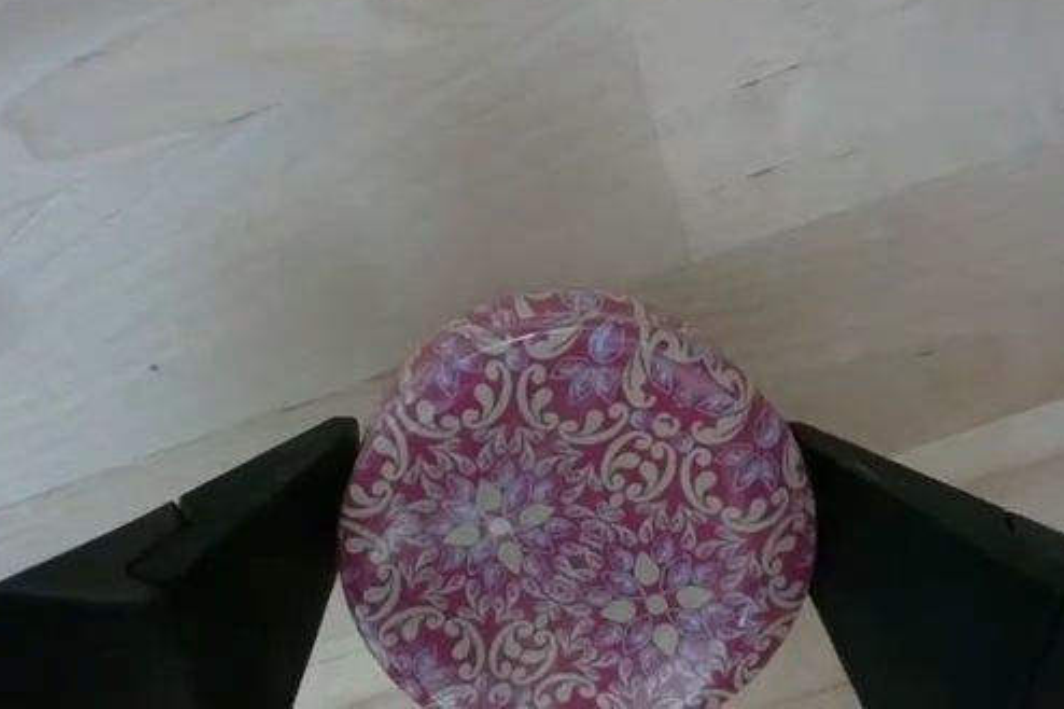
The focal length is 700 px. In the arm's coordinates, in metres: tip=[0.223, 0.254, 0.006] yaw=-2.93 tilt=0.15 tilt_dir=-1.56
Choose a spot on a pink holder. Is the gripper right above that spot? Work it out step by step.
Pink holder: pixel (580, 526)
Going straight down, the gripper lands at: (561, 449)
Gap right in the picture ≈ 0.000 m
Gap up in the picture ≈ -0.002 m
Picture right, in the arm's axes = (cos(yaw), sin(yaw)) = (cos(-2.93), sin(-2.93)) = (-0.978, -0.210)
Picture up, in the arm's axes = (-sin(yaw), cos(yaw)) = (0.210, -0.978)
Move = gap right × picture right + gap up × picture up = 0.000 × (-0.978, -0.210) + (-0.002) × (0.210, -0.978) = (0.000, 0.002) m
Target = tip + move = (0.223, 0.254) + (0.000, 0.002) = (0.223, 0.256) m
Distance to move = √(0.000² + 0.002²) = 0.002 m
Lined up (within 0.02 m)? 0.002 < 0.02, so yes
